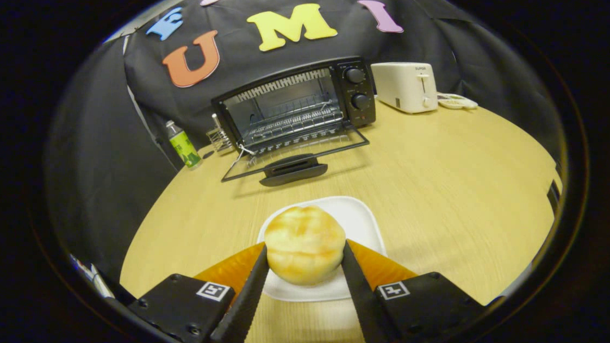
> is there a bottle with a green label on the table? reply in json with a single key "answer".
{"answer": "yes"}
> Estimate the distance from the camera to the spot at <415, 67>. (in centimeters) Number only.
28.9
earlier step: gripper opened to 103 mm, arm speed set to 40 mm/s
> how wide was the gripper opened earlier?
103 mm
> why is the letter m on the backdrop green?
it's actually yellow.
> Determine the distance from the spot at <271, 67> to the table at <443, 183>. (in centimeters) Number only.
74.7
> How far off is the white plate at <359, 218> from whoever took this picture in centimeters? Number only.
18.0
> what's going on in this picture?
a gripper is holding a round bread-like item over a white plate on a wooden table, with an open black toaster oven and a white toaster behind it.
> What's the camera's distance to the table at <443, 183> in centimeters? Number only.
17.7
